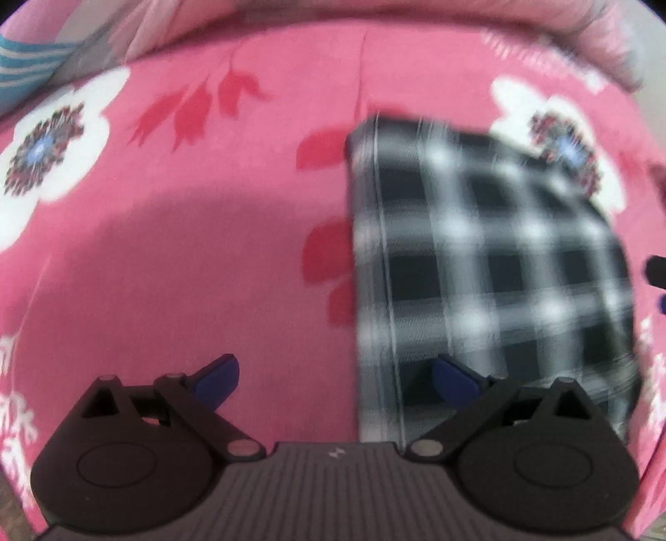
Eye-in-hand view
Under 8 cm from the camera, the point at <227, 314>? Write 1 for yes and 0 for no.
0
Give me the depth of the point at <227, 79>. I need it in cm. Round it.
25 cm.
Am I right that the point at <485, 510> is closer to the camera than the point at <473, 258>, or not? Write 1 for yes and 0 for no.
1
